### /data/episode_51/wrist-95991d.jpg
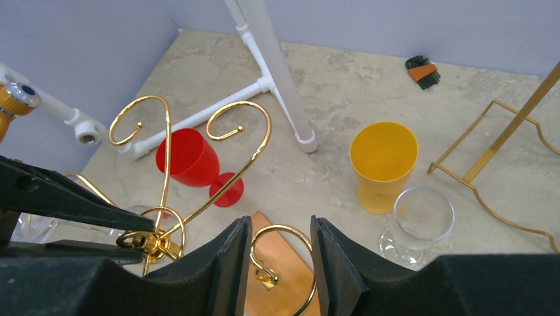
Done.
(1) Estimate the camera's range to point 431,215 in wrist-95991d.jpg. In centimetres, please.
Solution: 28.0 cm
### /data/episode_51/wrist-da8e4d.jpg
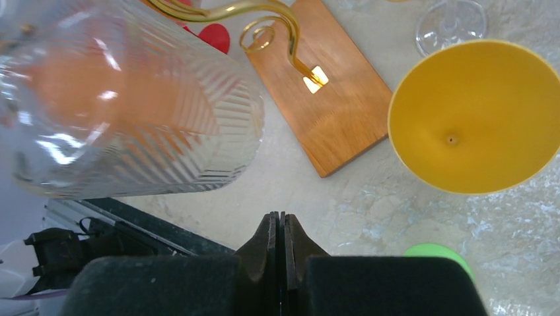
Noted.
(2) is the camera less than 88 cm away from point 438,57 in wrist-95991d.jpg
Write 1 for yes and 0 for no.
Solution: 1
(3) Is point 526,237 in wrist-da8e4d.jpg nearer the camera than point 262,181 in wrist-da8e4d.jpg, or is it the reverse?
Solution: Point 526,237 in wrist-da8e4d.jpg
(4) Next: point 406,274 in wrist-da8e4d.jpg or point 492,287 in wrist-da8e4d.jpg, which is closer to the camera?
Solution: Point 406,274 in wrist-da8e4d.jpg
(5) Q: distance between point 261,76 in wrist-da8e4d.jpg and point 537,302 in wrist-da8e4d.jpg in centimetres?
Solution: 38.2 cm
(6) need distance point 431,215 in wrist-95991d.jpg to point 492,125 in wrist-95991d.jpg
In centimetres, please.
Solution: 32.9 cm
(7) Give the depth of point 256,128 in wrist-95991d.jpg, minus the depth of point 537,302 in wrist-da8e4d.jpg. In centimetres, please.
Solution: 36.2 cm
